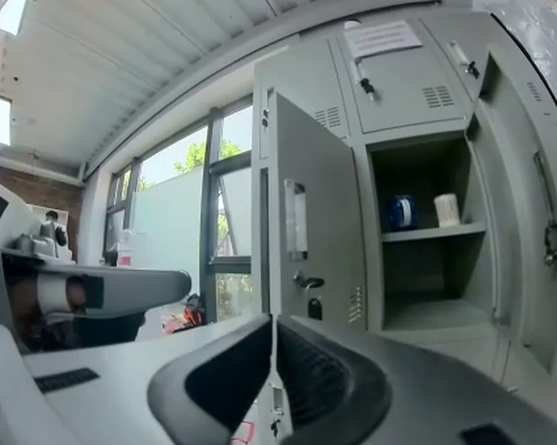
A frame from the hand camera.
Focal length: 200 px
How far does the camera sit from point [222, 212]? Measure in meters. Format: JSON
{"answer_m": 1.728}
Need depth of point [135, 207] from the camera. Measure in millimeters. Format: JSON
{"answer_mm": 2420}
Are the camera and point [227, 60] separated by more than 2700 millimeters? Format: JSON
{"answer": false}
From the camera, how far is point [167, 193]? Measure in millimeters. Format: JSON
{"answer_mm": 2091}
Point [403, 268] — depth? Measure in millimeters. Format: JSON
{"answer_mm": 694}
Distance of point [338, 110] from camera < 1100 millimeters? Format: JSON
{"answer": true}
